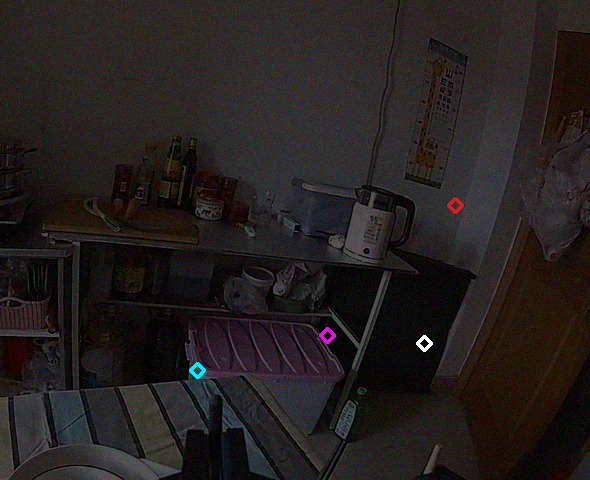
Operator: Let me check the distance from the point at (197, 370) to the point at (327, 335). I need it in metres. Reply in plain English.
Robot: That's roughly 0.64 metres.
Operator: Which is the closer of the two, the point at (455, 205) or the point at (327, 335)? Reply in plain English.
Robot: The point at (327, 335) is the nearer one.
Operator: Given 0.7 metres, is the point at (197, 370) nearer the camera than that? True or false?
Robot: False.
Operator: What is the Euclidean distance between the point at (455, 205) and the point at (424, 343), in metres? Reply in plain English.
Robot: Roughly 0.70 metres in a straight line.
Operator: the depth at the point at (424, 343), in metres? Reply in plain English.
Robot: Estimated at 1.99 metres.
